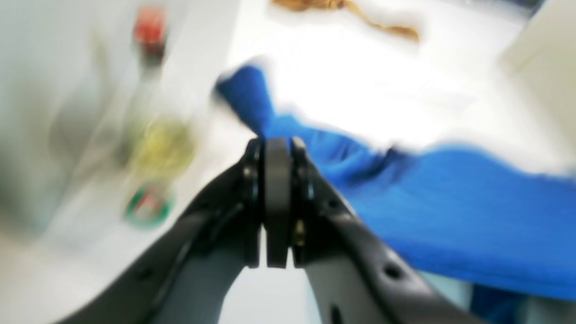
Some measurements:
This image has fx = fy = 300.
Seen from the camera, of pixel column 453, row 10 and pixel column 572, row 80 the further one is pixel column 453, row 10.
Comparing how far pixel column 267, row 179 and pixel column 112, row 4 are from the camera, the nearer is pixel column 267, row 179.
Of the two, pixel column 346, row 11 and pixel column 214, row 135, the one nearest the camera is pixel column 214, row 135.
Pixel column 127, row 231 lies at roughly 0.365 meters from the camera.
The actual distance between pixel column 346, row 11 and pixel column 572, row 80 is close to 0.508 meters.
